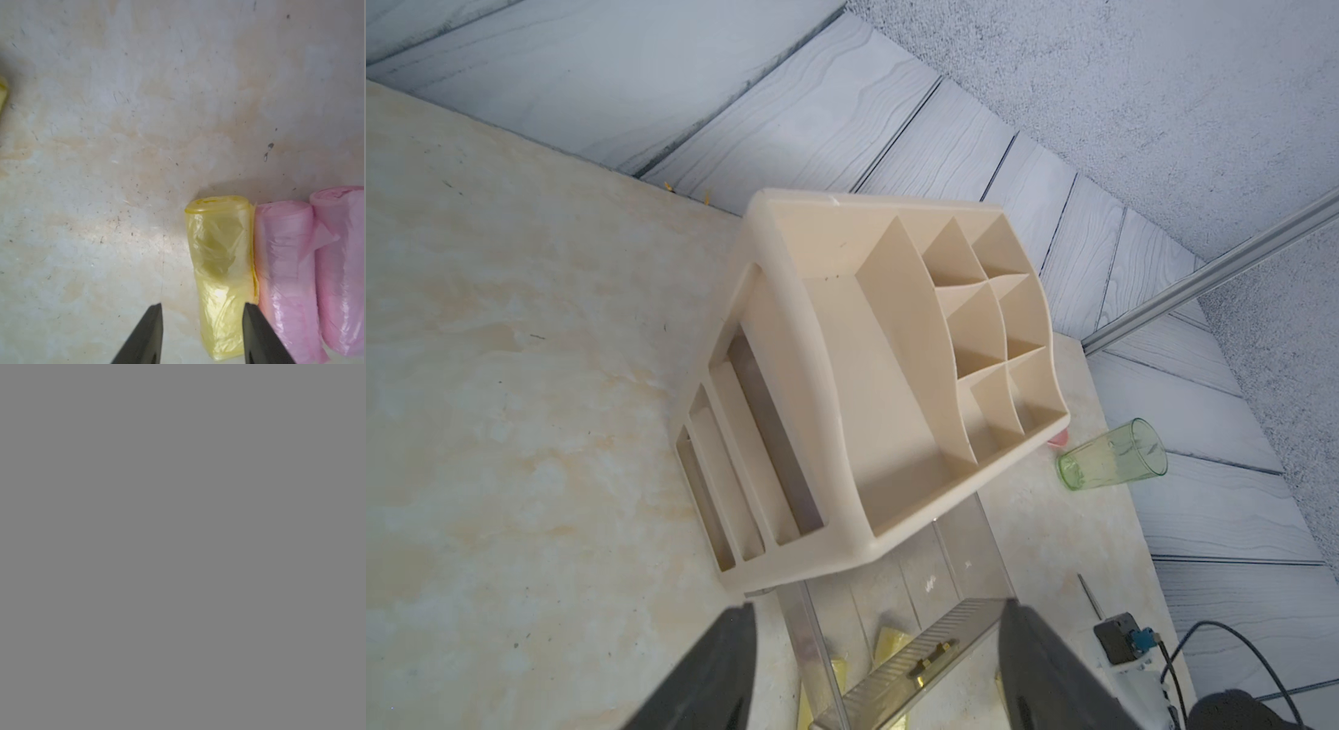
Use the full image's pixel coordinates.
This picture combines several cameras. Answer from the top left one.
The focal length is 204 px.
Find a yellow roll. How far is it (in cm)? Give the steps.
Pixel: (221, 273)
Edges: (195, 280), (255, 276)
Span in pixels = sqrt((255 - 195)^2 + (280 - 276)^2) = 60 px
Actual span ≈ 3.8 cm
Depth = focal length * actual span / span in pixels = 204 * 3.8 / 60 = 12.9 cm
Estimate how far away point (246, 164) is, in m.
0.14
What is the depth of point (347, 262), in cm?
12.0
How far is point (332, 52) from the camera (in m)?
0.12
